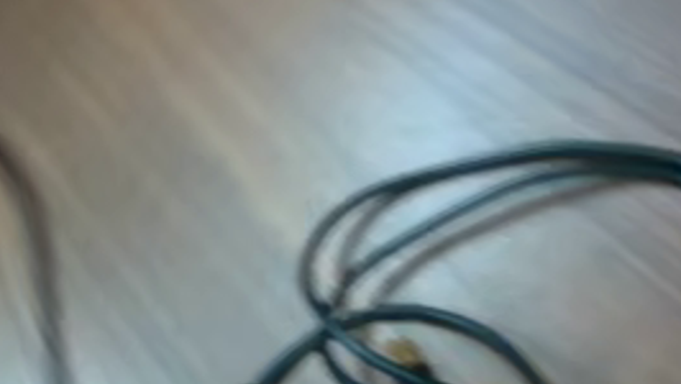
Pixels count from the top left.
Query: What's the range from the camera to point (206, 239)?
Result: It's about 42.4 centimetres away.
Query: Estimate the camera's range to point (551, 183).
Result: I'd estimate 37.2 centimetres.
Query: distance from camera to point (334, 277)?
Result: Somewhere near 39.1 centimetres.
